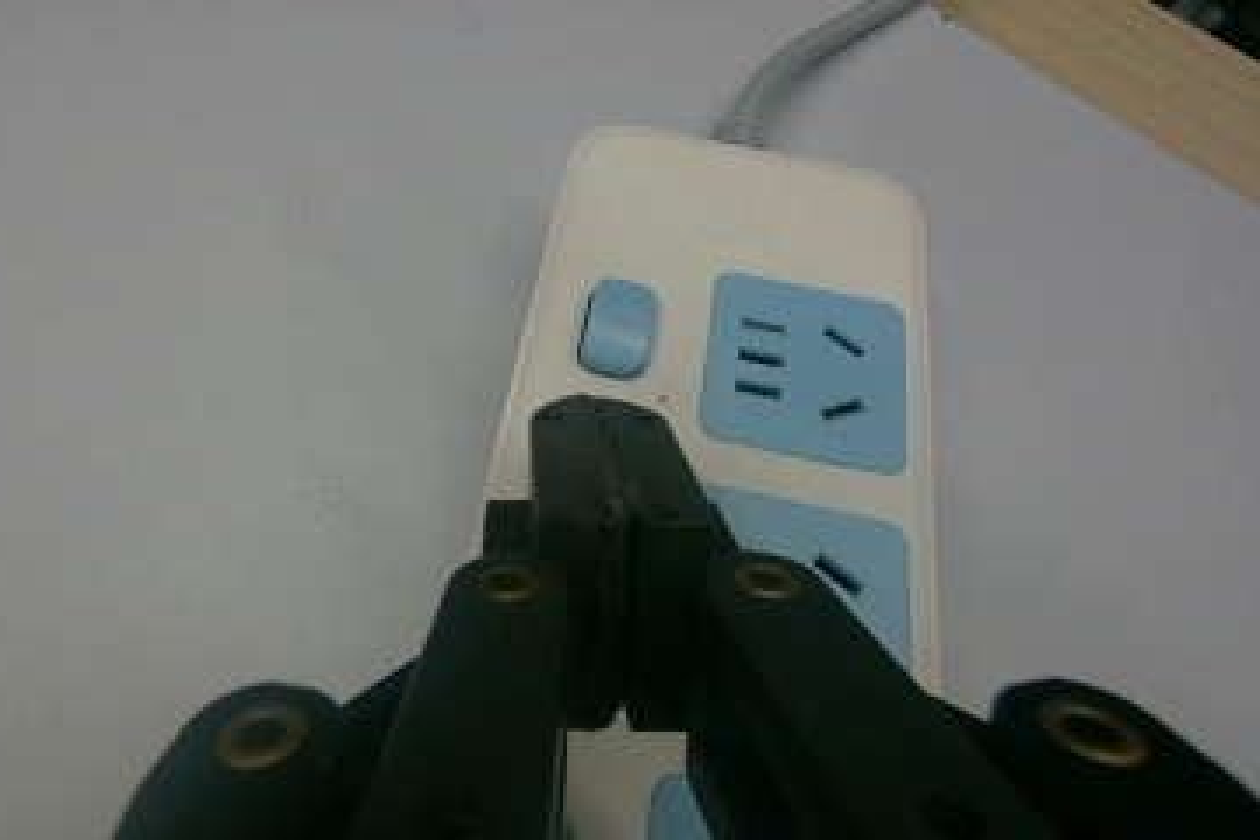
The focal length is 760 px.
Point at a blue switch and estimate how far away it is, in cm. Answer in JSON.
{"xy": [617, 327], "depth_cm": 12.9}
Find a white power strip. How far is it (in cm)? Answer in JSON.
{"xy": [736, 225], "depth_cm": 14.2}
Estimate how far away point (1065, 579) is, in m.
0.144
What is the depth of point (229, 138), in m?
0.187
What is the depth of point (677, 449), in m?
0.087
